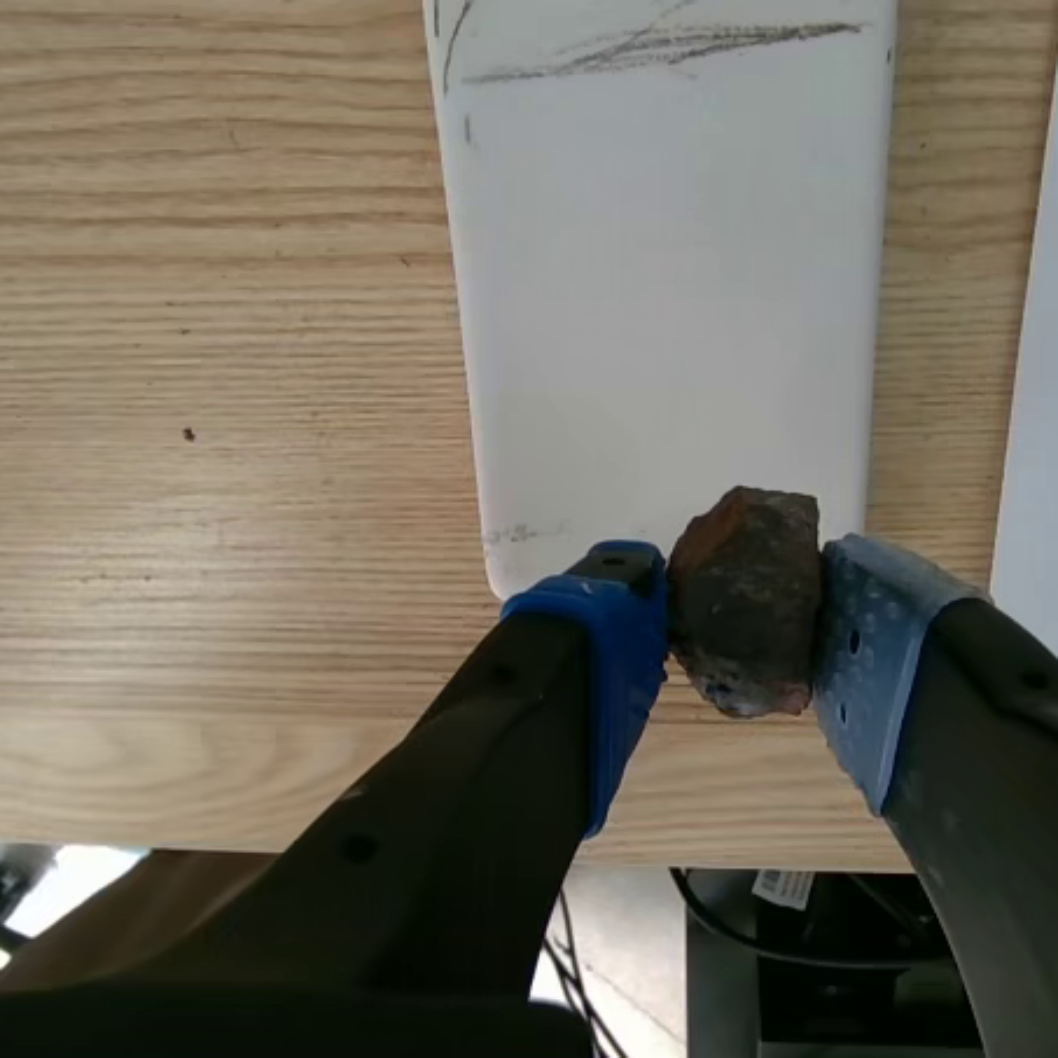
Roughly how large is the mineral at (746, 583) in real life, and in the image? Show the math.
True size: about 3.3 cm
Opposite edges: (746, 489), (746, 718)
Size in pixels = 718 - 489 = 229 px
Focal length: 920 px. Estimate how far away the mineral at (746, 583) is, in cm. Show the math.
Depth = focal length * true size / size in pixels = 920 * 3.3 / 229 = 13.3 cm
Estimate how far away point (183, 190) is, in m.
0.139
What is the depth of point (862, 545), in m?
0.124
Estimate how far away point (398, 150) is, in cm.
13.5
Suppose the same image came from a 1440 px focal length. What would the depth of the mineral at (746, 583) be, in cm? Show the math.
Depth = focal length * true size / size in pixels = 1440 * 3.3 / 229 = 20.8 cm
